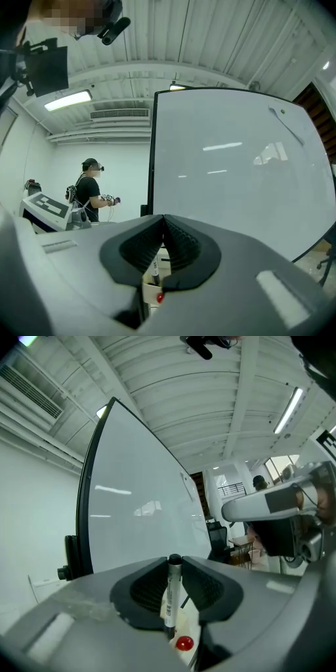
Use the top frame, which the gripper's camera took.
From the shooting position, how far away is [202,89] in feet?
1.424

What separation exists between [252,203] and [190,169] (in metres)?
0.247

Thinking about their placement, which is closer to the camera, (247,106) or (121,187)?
(247,106)

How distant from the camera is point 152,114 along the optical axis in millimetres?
1926

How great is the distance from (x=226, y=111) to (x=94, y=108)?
241.3cm

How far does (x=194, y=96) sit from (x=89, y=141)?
2.894 m

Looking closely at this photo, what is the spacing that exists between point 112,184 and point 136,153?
957 millimetres

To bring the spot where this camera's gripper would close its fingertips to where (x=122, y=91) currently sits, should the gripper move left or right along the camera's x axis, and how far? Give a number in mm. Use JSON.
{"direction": "left", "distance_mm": 776}

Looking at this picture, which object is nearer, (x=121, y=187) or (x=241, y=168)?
(x=241, y=168)

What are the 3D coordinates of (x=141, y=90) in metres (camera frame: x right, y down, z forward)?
(-0.430, -1.322, 1.386)

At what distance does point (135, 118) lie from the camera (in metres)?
1.767

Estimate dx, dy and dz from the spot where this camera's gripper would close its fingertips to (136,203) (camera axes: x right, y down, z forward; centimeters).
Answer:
(-68.8, 76.1, 199.9)

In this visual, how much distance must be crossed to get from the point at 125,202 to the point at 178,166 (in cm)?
216.6

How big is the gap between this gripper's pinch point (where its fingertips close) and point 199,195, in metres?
0.227

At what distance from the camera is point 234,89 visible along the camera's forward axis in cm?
40.9

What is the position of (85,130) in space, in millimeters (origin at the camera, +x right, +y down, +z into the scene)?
(-1957, -899, 1844)

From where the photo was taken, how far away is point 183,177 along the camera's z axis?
0.323 m

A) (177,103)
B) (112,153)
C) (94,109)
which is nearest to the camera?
(177,103)

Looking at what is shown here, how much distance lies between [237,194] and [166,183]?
0.238m

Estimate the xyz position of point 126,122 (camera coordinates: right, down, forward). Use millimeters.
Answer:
(-866, -955, 1856)

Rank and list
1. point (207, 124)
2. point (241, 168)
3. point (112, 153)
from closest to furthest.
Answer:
point (241, 168) → point (207, 124) → point (112, 153)

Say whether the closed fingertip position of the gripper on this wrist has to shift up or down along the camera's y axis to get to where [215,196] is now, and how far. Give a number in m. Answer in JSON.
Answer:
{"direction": "down", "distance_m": 0.040}

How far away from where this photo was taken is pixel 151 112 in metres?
1.876

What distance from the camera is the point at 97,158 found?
86.46 inches

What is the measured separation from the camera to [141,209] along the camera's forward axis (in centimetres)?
29.7

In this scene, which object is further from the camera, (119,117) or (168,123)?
(119,117)

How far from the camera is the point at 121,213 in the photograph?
2.025 meters
